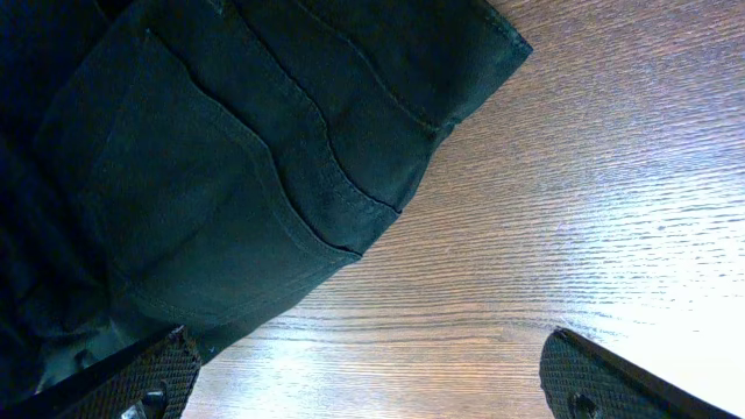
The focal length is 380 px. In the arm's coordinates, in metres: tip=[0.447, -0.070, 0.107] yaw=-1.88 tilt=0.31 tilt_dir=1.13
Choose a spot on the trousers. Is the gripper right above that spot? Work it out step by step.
Trousers: at (233, 175)
Going straight down, the gripper lands at: (437, 195)
Error right in the picture ≈ -0.106 m
Error up in the picture ≈ 0.008 m
Picture right, in the arm's axes = (cos(yaw), sin(yaw)) = (cos(-1.88), sin(-1.88)) = (-0.304, -0.953)
Picture up, in the arm's axes = (-sin(yaw), cos(yaw)) = (0.953, -0.304)
Move = error right × picture right + error up × picture up = -0.106 × (-0.304, -0.953) + 0.008 × (0.953, -0.304) = (0.040, 0.099) m
Target = tip + move = (0.447, -0.070) + (0.040, 0.099) = (0.487, 0.029) m
Distance to move = √(0.040² + 0.099²) = 0.107 m
Lined up (within 0.02 m)? 0.107 ≥ 0.02, so no
